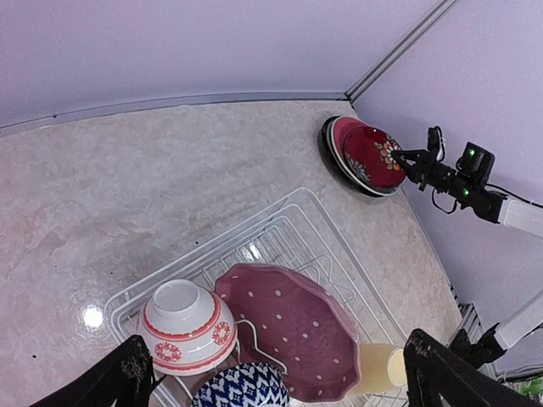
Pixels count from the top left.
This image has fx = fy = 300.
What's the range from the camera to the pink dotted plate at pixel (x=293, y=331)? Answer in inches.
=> About 11.2 inches.
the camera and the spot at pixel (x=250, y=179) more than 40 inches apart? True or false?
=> False.
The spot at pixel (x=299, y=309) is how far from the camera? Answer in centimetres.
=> About 27.6 centimetres.
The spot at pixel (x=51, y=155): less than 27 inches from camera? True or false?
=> True.
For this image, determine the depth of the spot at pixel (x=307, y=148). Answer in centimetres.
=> About 62.9 centimetres.
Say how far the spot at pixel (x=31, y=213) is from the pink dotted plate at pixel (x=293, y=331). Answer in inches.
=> About 14.4 inches.
